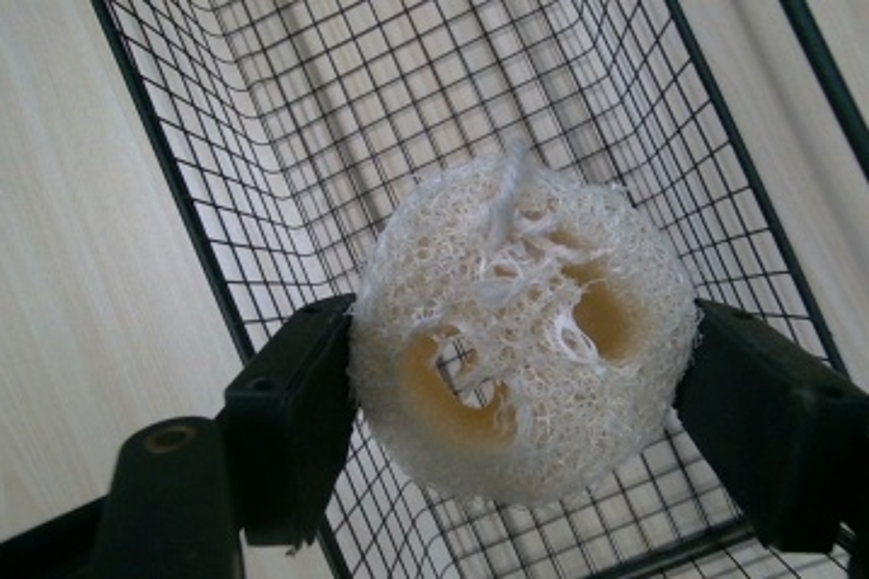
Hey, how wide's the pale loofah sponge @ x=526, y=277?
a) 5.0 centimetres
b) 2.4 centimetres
a)
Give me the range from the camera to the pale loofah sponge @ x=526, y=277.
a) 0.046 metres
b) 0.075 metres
b)
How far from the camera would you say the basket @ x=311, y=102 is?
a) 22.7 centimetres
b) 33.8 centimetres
a)
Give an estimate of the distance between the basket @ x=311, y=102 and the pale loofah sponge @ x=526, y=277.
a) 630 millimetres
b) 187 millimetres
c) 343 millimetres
b)
